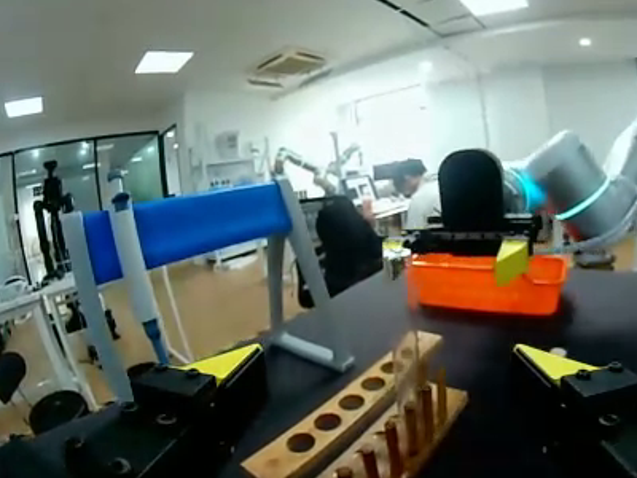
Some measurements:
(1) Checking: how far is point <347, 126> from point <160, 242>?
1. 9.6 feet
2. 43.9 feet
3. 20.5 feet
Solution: 3.
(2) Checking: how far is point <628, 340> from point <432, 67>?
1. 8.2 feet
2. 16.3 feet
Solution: 2.
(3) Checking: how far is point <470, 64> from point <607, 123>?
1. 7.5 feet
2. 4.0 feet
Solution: 1.
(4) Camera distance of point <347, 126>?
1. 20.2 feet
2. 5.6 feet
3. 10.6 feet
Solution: 1.
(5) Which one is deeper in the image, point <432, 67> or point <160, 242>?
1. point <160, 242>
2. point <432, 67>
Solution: 2.
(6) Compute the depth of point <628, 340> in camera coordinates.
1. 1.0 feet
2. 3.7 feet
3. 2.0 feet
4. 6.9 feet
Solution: 1.
